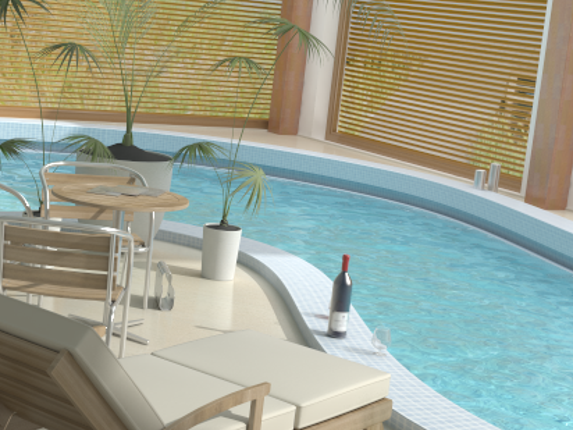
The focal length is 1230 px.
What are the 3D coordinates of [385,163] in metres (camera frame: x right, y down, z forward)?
(1.18, -0.62, 14.78)

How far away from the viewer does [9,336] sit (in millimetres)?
3418

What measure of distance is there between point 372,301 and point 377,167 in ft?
16.3

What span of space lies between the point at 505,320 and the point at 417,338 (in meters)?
1.04

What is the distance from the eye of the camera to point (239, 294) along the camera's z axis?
24.6 feet

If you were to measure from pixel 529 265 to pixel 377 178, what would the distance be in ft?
10.2

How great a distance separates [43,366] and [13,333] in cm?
13

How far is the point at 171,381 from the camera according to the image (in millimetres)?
4267

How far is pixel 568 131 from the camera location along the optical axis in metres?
12.5

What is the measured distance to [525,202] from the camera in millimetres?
12724

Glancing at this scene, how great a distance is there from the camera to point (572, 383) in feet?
24.3

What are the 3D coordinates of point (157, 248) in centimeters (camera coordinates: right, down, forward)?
(-89, 23, 852)

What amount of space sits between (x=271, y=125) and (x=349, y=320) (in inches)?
395

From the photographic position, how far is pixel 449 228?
12.3m

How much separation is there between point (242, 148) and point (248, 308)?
734 cm

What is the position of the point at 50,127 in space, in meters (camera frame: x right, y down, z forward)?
(-2.74, -1.02, 14.17)

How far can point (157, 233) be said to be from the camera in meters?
8.79

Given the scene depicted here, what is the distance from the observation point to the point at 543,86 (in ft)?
41.0
